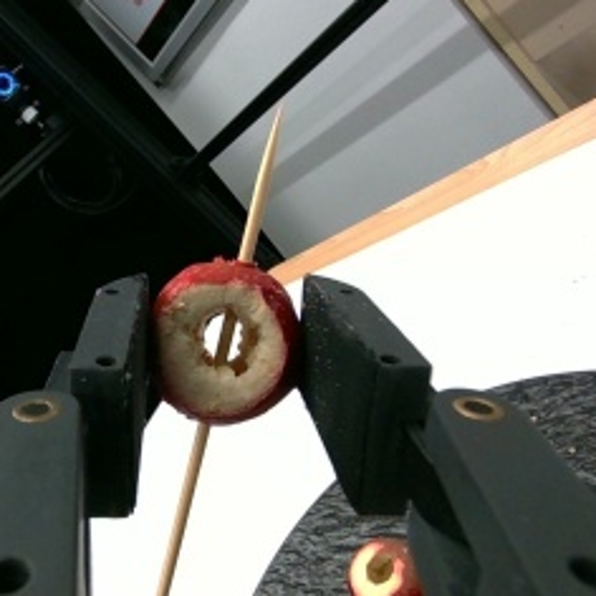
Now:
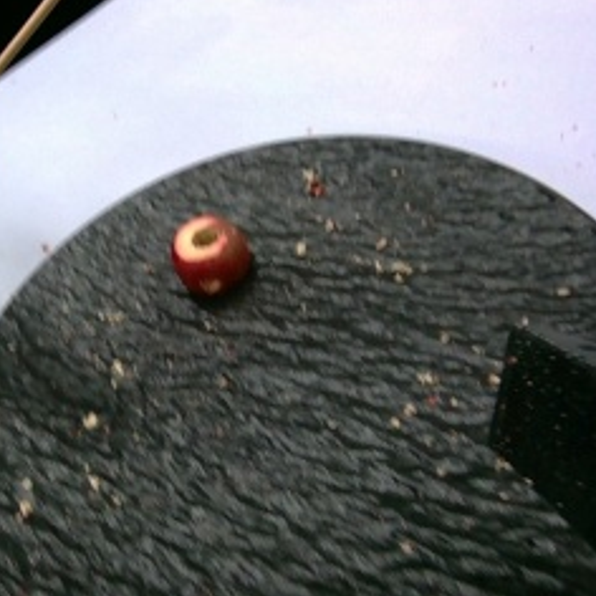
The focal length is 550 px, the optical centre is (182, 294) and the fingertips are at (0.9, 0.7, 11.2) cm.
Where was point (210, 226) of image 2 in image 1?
[379, 552]
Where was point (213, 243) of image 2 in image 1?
[391, 572]
